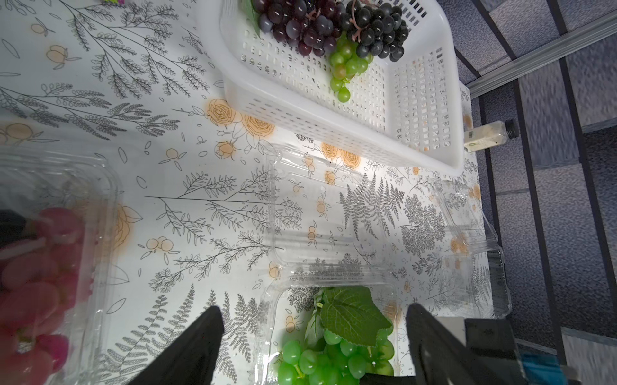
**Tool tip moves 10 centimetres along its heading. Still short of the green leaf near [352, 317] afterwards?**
nope

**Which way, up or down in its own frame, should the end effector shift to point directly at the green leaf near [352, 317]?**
down

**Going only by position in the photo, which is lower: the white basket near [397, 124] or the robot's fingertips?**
the robot's fingertips

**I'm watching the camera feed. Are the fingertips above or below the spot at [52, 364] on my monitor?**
above

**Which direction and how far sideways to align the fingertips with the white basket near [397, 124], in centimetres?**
right by 15.1 centimetres

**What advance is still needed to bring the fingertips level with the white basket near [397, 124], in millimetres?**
328 millimetres

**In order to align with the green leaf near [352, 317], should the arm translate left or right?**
right

